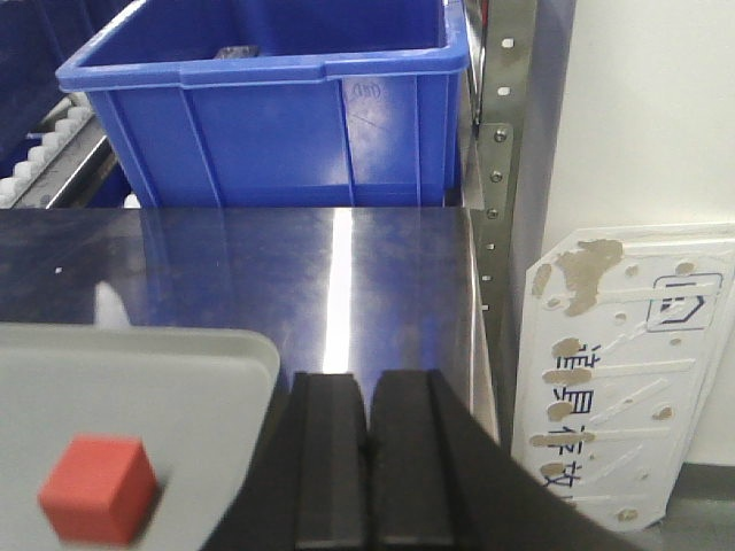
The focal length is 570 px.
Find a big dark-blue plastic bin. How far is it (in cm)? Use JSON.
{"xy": [340, 117], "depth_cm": 48.4}
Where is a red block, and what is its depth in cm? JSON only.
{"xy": [98, 493], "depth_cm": 25.9}
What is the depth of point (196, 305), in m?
0.431
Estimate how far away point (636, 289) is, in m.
0.810
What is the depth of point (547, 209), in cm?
74.7
